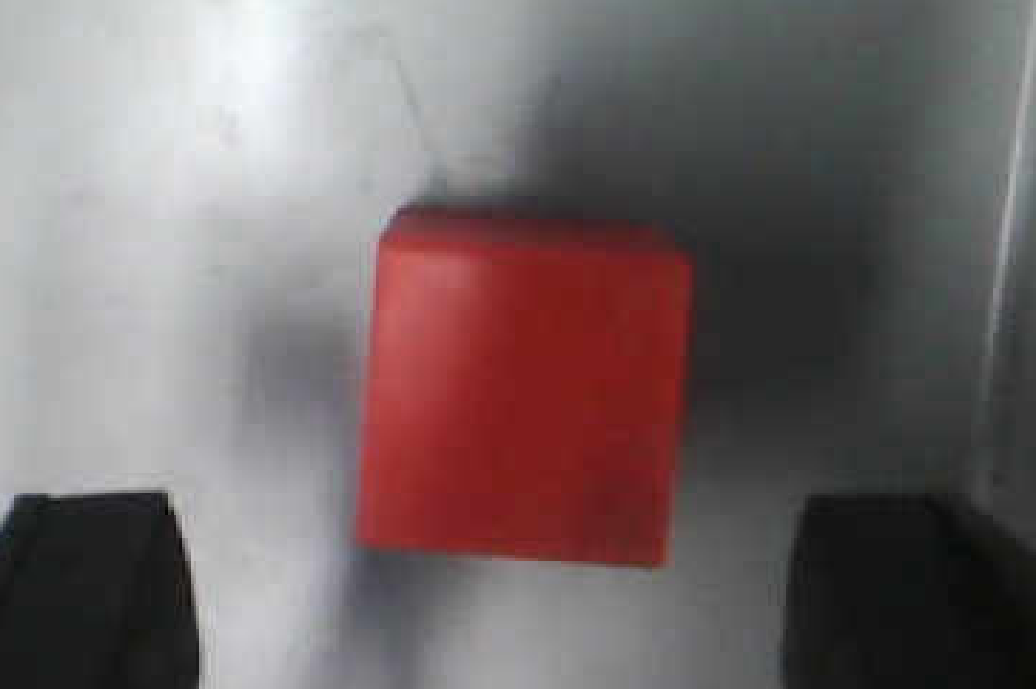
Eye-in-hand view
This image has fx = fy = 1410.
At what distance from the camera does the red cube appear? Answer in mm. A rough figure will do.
Roughly 153 millimeters
